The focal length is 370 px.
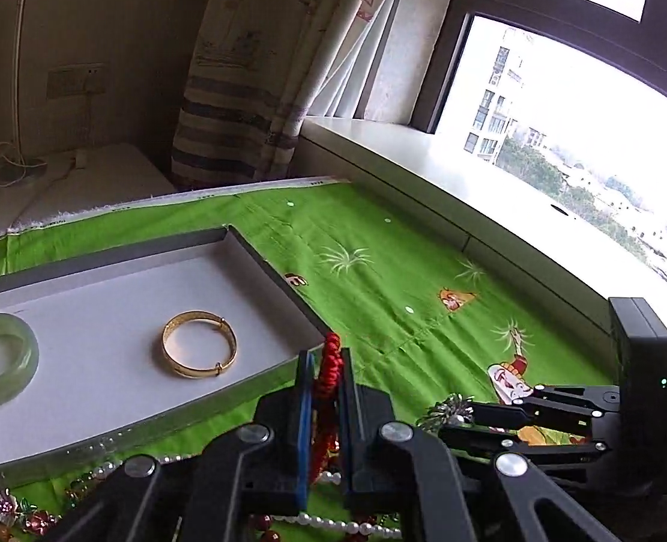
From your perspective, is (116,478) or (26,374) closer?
(116,478)

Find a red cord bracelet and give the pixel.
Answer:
[330,360]

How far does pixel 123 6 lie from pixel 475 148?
40.20 inches

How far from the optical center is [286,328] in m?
0.306

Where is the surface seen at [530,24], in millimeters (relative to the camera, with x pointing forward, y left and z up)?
(649, -477, 589)

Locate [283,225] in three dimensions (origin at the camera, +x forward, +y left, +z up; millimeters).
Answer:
(450, 62, 56)

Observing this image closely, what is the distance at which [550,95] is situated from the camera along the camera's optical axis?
719 mm

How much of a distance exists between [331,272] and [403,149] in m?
0.388

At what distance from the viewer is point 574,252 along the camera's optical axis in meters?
0.497

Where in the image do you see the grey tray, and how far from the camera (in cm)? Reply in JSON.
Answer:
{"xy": [261, 267], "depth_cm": 33.2}

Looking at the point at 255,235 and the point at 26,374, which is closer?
the point at 26,374

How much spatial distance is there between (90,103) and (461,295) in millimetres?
1006

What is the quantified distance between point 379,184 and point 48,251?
501 millimetres

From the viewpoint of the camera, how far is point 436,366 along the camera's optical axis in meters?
0.319

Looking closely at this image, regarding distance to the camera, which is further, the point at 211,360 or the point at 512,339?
the point at 512,339

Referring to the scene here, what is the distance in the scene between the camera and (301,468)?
6.9 cm

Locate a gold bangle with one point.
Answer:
(199, 352)

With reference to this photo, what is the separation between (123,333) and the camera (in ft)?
0.824

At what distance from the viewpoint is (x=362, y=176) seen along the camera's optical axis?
0.632 m

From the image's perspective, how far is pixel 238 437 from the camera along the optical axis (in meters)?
0.074
